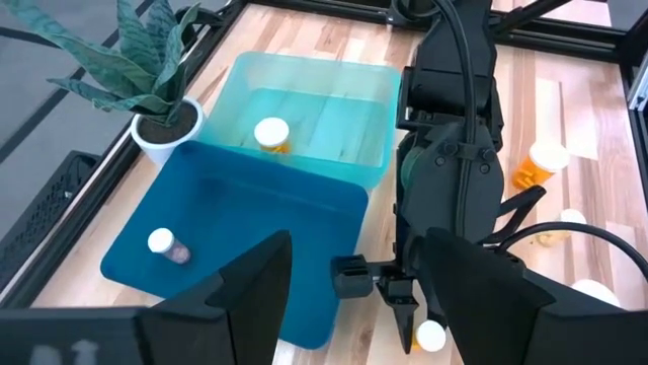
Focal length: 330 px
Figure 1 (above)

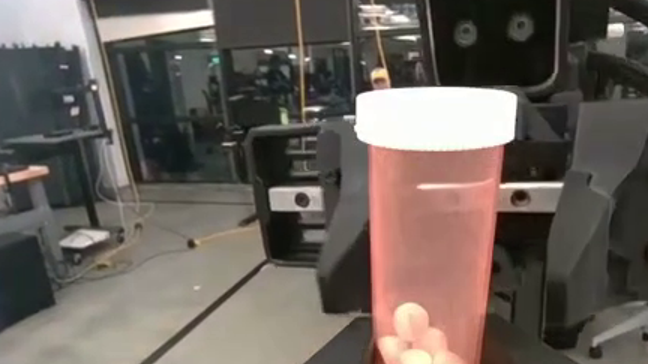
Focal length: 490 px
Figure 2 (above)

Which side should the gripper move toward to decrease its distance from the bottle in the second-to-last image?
Left.
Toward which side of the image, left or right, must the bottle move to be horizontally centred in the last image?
Left.
